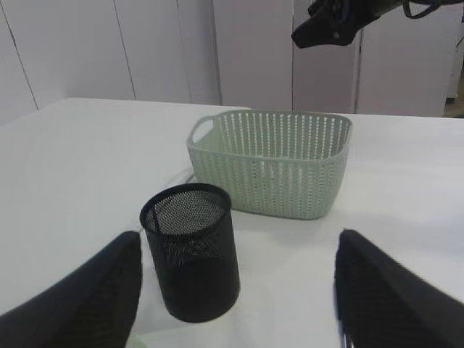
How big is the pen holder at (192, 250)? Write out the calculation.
True size ≈ 13.3 cm
Edges: (182, 184), (198, 323)
Size in the image = √((198 − 182)² + (323 − 184)²) = 140 px
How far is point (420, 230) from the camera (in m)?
0.42
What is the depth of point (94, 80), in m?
1.16
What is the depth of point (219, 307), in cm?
33.9
